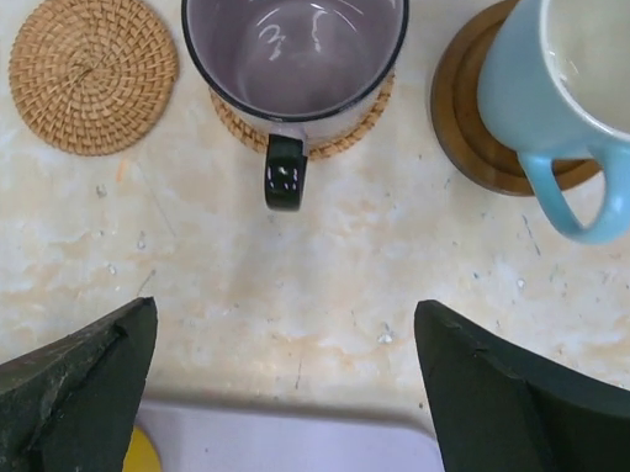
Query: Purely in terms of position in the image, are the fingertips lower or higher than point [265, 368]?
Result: Higher
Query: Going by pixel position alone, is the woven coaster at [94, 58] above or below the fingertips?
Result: Above
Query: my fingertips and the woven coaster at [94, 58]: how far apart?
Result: 214 mm
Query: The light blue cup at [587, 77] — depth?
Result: 247 mm
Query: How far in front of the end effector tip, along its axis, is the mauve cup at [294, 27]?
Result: 186 mm
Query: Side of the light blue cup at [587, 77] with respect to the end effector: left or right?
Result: Right
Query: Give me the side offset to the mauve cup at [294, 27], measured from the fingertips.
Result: Right by 2 mm
